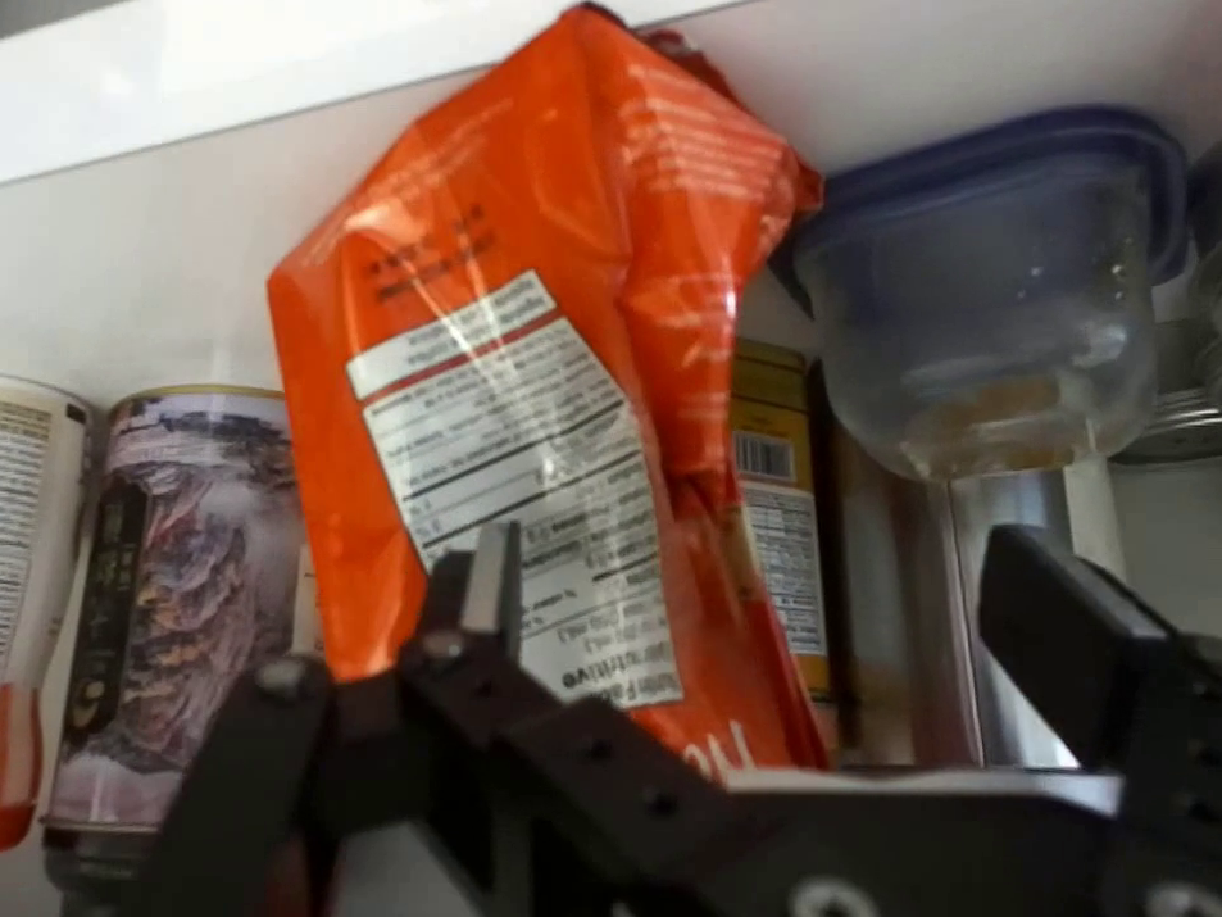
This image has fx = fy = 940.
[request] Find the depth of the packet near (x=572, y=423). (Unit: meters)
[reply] The packet near (x=572, y=423) sits about 0.158 m away.
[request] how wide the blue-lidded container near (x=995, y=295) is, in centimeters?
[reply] Looks like 7.7 cm.
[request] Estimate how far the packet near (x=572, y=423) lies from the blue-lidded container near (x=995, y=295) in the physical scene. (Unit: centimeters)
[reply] That's roughly 8.8 cm.
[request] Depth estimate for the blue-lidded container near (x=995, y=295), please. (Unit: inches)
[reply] About 7.1 in from the camera.
